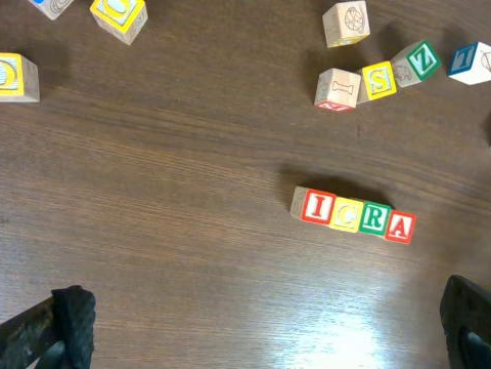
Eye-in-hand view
To line the gripper up with the cube at (119, 14), it should move 106 mm left and 78 mm up.
The forward distance from the fingertips along the tool axis to the cube at (119, 14) is 214 mm.
The left-right offset of the yellow block at (349, 208) with respect to the end effector is 87 mm right.
In the gripper's forward direction, the gap from the tips to the yellow block at (349, 208) measures 201 mm.
